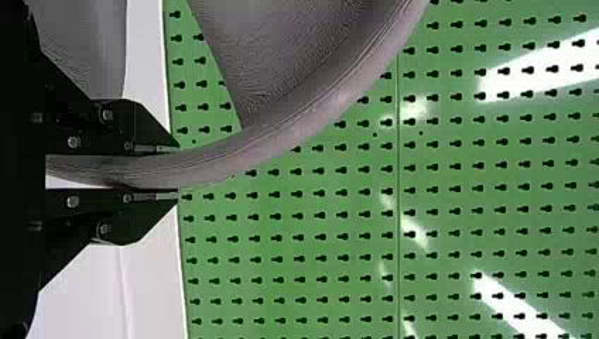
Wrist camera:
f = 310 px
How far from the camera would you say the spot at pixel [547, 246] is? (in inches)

The camera is separated from the spot at pixel [547, 246] by 25 in.

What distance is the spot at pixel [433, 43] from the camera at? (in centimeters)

Measured from the camera, the spot at pixel [433, 43] is 58 cm away.

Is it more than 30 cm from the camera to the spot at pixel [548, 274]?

yes

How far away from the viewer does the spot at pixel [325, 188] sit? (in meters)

Relative to the camera, the spot at pixel [325, 188] sits at a depth of 0.65 m.

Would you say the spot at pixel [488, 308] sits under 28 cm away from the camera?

no

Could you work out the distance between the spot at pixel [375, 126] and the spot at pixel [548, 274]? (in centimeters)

As the crow flies, the spot at pixel [375, 126] to the spot at pixel [548, 274] is 49 cm.

